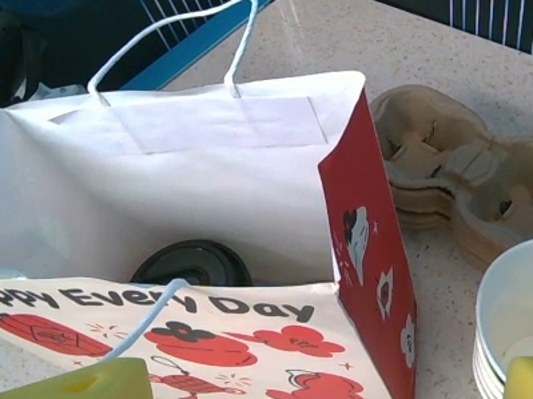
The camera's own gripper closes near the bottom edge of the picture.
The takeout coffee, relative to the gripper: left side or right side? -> Left.
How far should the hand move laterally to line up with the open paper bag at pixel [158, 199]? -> Left: 4.4 inches.
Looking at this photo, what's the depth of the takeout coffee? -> About 14.4 inches.
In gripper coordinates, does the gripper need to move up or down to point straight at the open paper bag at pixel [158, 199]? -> Down.
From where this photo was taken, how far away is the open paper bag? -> About 14.0 inches.
